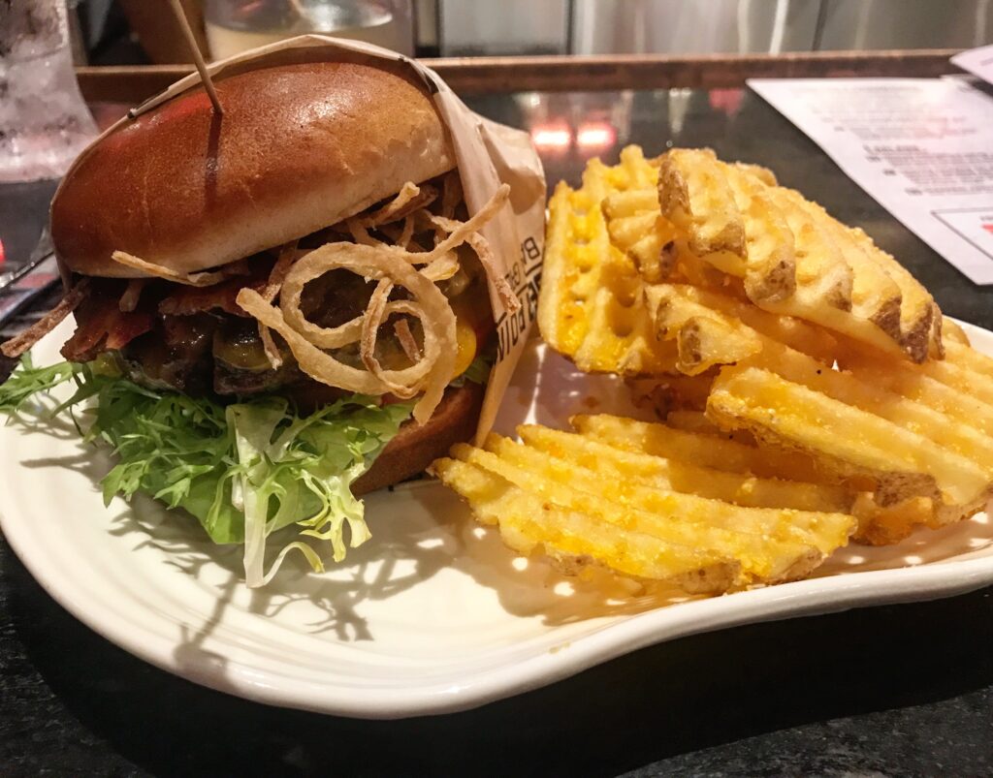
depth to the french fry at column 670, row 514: 25 cm
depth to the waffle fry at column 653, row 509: 25 cm
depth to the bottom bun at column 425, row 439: 29 cm
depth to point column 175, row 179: 26 cm
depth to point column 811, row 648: 26 cm
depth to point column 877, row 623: 26 cm
